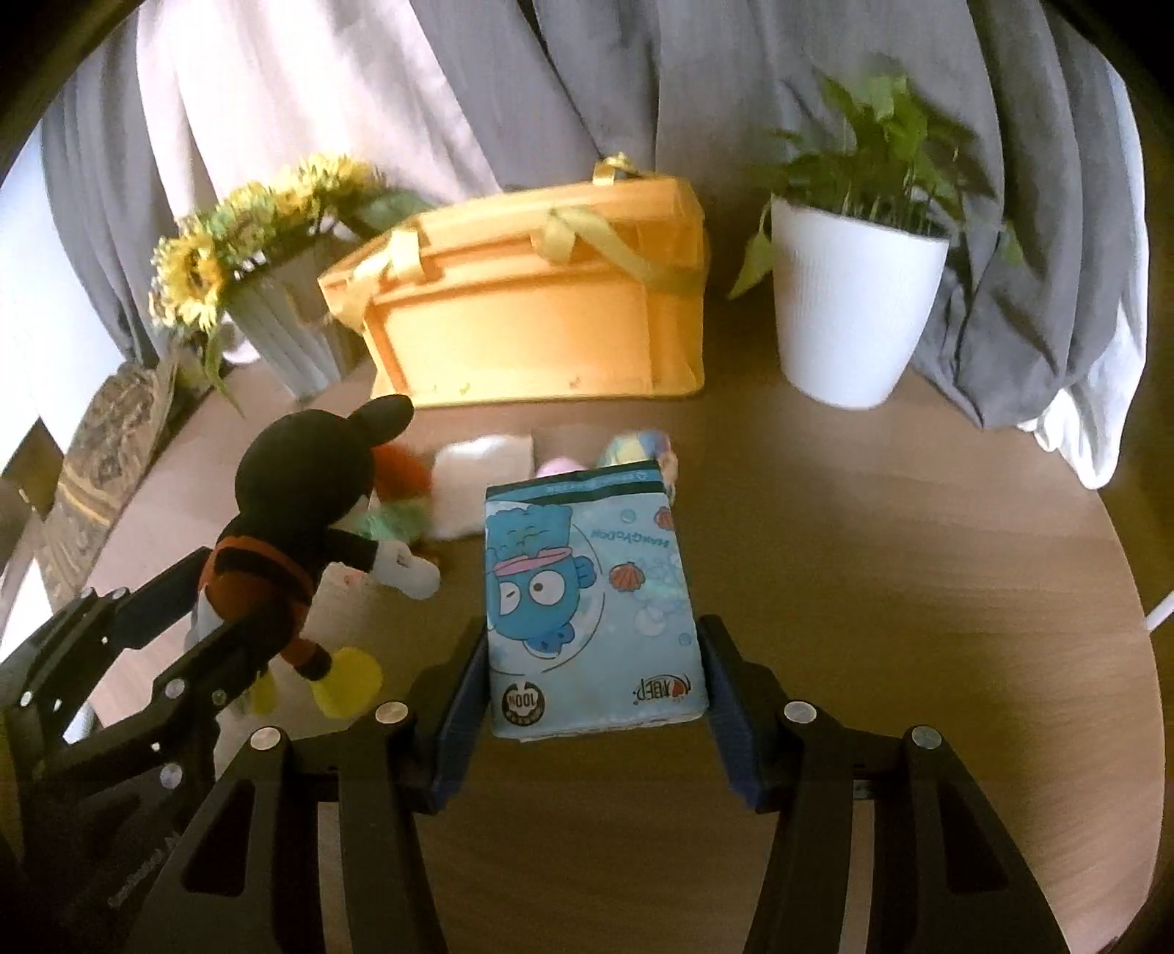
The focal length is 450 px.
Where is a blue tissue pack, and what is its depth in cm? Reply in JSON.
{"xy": [587, 595], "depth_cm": 10.4}
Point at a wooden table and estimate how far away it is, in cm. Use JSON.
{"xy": [916, 587], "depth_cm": 21.2}
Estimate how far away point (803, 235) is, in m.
0.232
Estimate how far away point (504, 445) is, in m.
0.319
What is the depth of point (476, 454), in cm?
31.6
